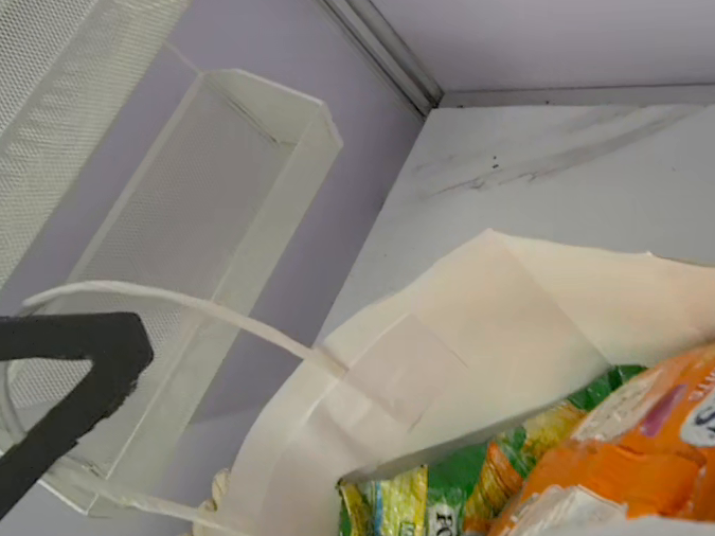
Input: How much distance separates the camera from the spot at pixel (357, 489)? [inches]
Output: Around 10.6in.
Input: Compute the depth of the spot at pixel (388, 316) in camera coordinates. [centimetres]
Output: Around 26.1cm.
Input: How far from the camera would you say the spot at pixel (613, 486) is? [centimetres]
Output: Around 20.0cm.
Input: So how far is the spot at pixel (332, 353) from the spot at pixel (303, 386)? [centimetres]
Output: Around 1.5cm.
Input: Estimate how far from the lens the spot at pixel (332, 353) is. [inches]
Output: Around 10.5in.
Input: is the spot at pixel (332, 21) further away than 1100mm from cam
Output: Nope.
